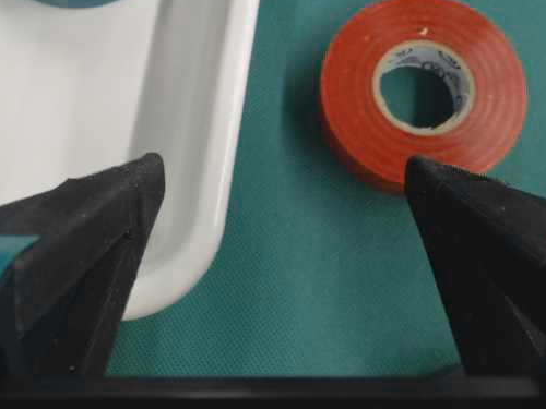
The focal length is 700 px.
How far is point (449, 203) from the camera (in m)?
0.134
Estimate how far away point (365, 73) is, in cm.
24.9
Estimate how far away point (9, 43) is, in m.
0.264
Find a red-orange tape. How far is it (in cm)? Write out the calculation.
Position in the image: (426, 32)
Edge pixels: (323, 113), (521, 64)
Size in the image = sqrt((521 - 323)^2 + (113 - 64)^2) = 204 px
True size ≈ 7.5 cm
Depth = focal length * true size / size in the image = 700 * 7.5 / 204 = 25.7 cm
